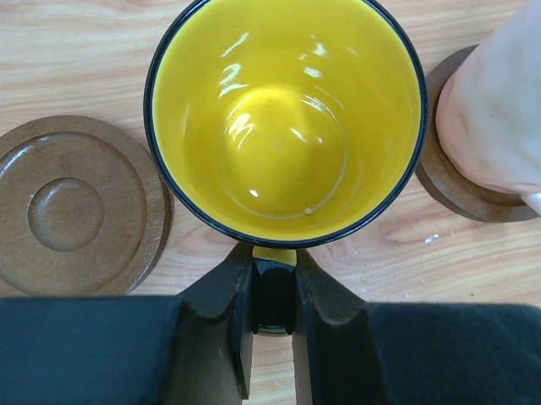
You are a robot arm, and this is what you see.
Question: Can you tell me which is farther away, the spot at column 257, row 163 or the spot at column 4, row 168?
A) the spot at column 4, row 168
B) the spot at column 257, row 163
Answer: A

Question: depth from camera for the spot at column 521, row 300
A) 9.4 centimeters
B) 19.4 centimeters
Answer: B

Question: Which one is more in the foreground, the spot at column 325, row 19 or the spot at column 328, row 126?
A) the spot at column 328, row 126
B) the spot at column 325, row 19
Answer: B

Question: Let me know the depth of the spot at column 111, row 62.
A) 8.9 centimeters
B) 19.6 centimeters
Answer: B

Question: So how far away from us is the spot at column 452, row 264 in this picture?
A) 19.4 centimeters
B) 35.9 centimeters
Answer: A

